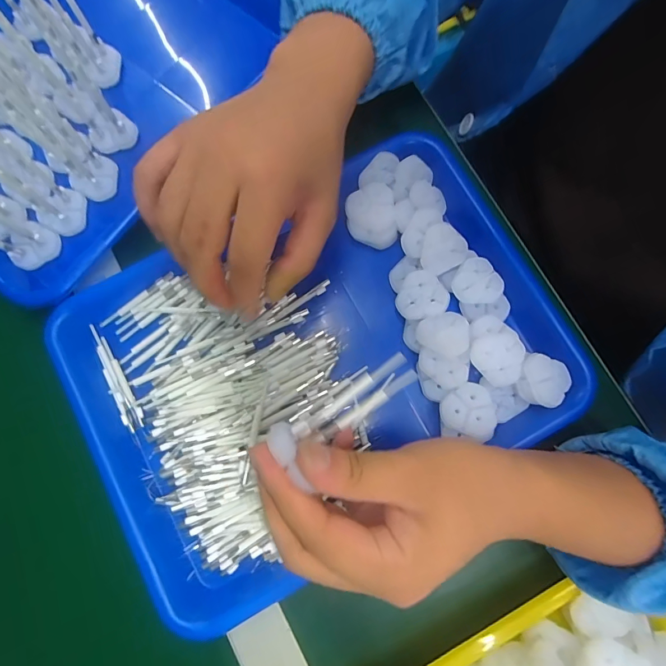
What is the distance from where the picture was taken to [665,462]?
0.219 metres

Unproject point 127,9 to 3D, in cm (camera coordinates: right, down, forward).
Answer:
(-19.0, -29.9, 36.4)

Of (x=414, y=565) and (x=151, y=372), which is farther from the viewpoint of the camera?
(x=151, y=372)

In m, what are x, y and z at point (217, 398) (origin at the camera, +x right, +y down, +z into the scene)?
(-0.083, 0.047, 0.283)

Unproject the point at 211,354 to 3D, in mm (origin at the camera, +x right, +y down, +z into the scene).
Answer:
(-91, 16, 296)

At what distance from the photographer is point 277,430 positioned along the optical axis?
19.4 centimetres

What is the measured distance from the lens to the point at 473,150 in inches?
14.79

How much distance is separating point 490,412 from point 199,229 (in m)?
0.222

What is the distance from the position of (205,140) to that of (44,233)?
0.184 m

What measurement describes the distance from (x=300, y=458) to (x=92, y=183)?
283mm

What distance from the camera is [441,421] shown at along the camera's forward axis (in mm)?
288

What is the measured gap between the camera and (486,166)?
14.82 inches

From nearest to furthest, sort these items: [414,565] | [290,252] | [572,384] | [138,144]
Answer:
[414,565], [290,252], [572,384], [138,144]

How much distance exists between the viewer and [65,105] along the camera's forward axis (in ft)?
1.090

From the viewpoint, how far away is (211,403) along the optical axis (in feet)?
0.922

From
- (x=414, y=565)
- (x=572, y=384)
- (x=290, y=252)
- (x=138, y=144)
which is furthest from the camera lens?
(x=138, y=144)

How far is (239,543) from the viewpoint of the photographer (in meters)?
0.268

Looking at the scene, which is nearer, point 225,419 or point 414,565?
point 414,565

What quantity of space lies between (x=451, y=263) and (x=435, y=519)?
187 mm

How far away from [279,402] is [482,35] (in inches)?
13.06

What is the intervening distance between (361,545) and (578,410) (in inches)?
7.55

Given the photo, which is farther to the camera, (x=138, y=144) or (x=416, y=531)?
(x=138, y=144)

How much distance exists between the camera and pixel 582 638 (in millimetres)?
247
